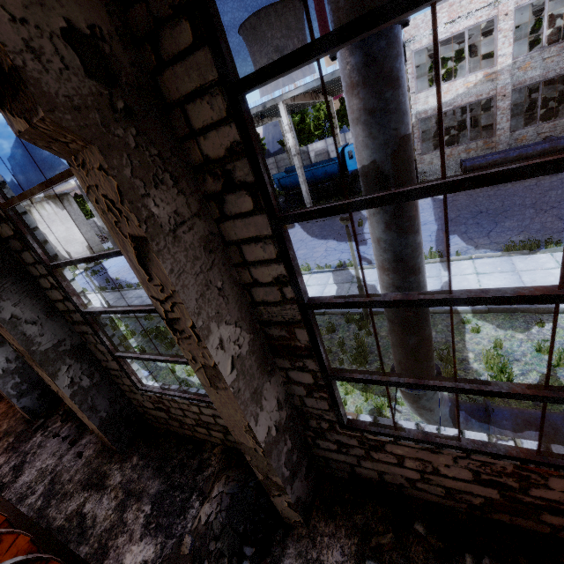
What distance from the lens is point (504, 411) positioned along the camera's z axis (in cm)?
428

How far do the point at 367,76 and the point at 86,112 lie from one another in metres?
2.32

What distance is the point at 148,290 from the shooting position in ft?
8.35

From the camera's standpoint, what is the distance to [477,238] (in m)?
10.9

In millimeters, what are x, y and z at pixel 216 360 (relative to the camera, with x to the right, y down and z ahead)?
(-640, 769, 2750)

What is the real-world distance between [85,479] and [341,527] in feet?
18.1

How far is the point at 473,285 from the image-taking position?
848 cm

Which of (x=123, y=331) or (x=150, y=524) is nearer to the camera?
(x=150, y=524)

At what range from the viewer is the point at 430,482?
374 cm

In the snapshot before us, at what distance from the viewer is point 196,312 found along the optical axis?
2574 mm

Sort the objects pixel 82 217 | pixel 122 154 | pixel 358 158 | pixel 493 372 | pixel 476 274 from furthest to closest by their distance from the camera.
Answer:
pixel 82 217, pixel 476 274, pixel 493 372, pixel 358 158, pixel 122 154

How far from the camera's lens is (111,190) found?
6.77ft

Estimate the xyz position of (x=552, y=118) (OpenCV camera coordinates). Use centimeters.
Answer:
(1841, -1110, 1916)

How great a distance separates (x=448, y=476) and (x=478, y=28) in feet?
88.5

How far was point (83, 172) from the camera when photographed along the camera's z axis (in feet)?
6.82

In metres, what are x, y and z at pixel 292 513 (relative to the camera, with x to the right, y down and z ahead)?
(0.15, 3.34, 4.07)

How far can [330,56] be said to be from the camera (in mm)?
2771

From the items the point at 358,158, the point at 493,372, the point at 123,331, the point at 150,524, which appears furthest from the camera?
the point at 123,331

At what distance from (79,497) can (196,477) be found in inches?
102

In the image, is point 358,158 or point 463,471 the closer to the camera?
point 358,158

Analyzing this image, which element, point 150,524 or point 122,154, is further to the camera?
point 150,524

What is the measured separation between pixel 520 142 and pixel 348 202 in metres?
20.5

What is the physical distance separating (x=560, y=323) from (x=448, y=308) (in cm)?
222
